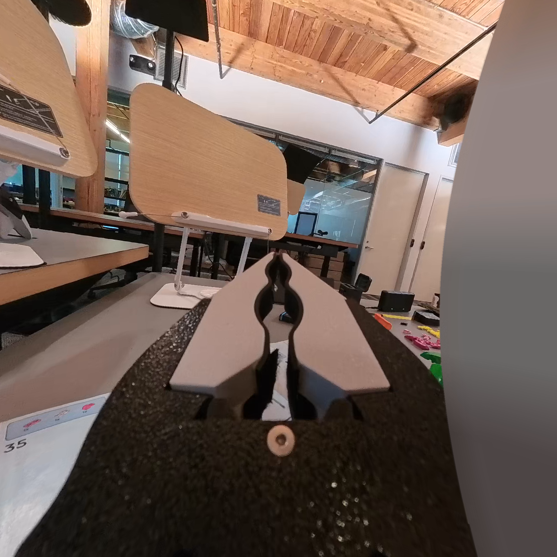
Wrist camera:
From the viewpoint, the point at x=369, y=74 is farther than the point at x=242, y=162 by approximately one hundred twenty-one inches.
The distance from the point at x=369, y=74 to the point at x=2, y=227 is one hundred eighty-eight inches.
In the comparison between the point at x=3, y=318 and the point at x=345, y=381, the closer to the camera is the point at x=345, y=381.
The direct distance between the point at x=18, y=451 and the point at x=428, y=299 works out to two hundred twenty-eight inches.
The distance from the camera to the point at x=2, y=227 is fifteen inches.
The distance from the camera to the point at x=428, y=299 exceeds that to the point at x=18, y=451 by one hundred eighty-seven inches.
